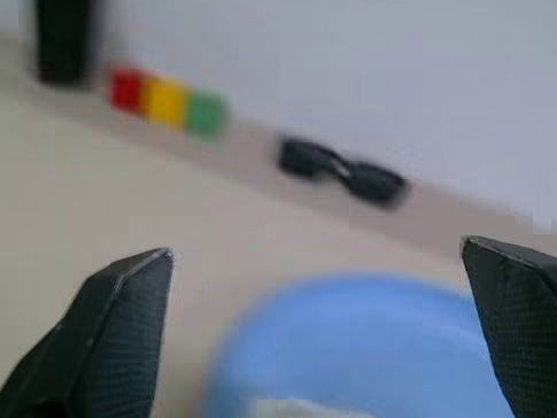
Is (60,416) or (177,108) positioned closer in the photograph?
(60,416)

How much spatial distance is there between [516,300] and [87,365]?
71mm

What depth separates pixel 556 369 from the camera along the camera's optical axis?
0.223ft

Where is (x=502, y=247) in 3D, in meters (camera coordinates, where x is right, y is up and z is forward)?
(0.045, -0.008, 0.090)

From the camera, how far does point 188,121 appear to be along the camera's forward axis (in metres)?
0.498

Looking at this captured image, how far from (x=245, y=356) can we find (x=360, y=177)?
320 millimetres

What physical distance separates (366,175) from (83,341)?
431 millimetres

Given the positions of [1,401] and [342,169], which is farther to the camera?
[342,169]

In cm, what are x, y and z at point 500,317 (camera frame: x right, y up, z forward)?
(4.2, -2.1, 8.6)

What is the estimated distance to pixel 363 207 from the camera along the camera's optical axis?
0.460 metres

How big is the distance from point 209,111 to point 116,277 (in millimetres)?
440

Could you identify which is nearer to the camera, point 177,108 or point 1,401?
point 1,401

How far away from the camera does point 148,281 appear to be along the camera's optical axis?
0.084 meters

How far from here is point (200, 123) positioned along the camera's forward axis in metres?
0.496

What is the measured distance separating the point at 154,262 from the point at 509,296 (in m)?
0.067

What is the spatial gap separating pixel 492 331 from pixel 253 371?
11.3 cm

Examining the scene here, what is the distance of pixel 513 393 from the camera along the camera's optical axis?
8.0cm

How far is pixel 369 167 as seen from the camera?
483mm

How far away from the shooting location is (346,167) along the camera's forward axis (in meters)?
0.480

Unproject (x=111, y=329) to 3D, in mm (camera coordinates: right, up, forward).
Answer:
(-25, -18, 66)

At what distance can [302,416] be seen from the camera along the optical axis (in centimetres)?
14.9
